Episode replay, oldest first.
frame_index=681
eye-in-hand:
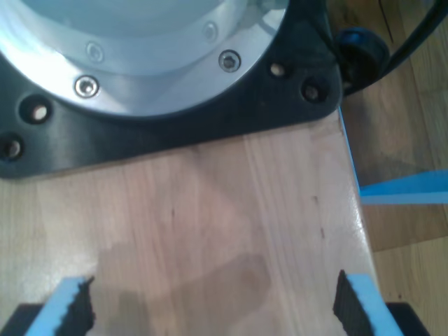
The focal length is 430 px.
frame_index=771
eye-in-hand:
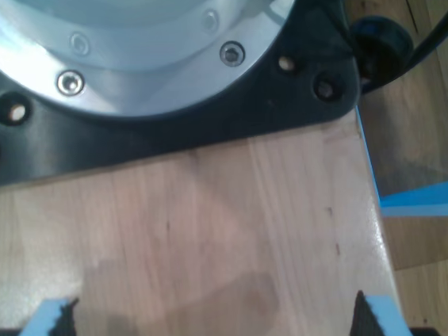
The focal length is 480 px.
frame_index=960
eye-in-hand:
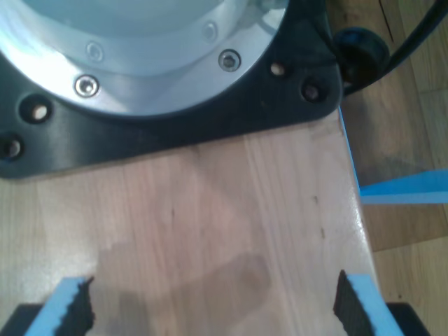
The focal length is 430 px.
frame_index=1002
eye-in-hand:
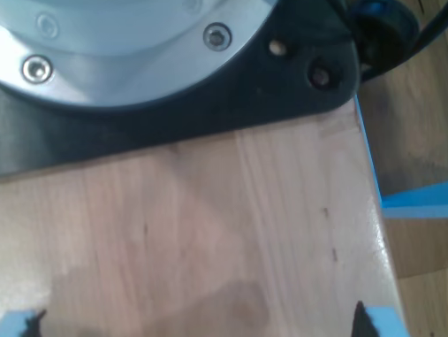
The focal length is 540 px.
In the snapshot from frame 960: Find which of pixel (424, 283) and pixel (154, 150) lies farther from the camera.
Pixel (424, 283).
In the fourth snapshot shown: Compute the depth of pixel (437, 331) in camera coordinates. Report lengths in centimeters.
107.6 cm.
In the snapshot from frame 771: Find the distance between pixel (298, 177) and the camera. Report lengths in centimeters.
17.7 cm.
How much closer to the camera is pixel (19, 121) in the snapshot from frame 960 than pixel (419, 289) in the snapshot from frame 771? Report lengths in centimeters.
90.2 cm.
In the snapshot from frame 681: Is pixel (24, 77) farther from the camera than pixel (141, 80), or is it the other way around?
Pixel (24, 77).
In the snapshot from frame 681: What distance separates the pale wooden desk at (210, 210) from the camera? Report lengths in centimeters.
17.4 cm.
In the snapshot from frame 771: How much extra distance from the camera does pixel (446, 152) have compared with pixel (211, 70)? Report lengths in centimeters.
95.6 cm.
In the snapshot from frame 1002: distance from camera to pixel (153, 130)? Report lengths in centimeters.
15.7 cm.
